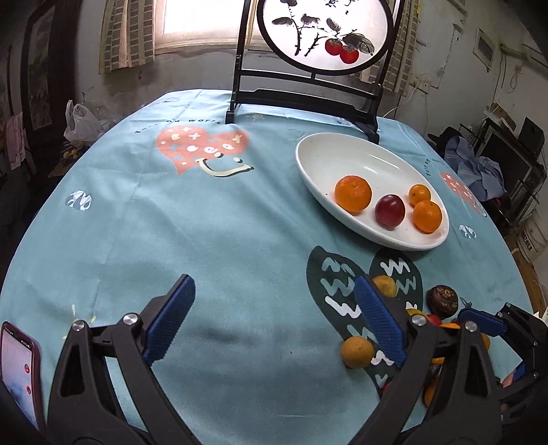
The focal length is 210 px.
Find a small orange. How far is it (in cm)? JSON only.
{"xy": [352, 190], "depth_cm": 22.6}
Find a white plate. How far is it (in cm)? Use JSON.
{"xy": [326, 156], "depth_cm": 32.8}
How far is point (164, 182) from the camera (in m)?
0.24
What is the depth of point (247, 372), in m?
0.12
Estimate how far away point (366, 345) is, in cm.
12.5
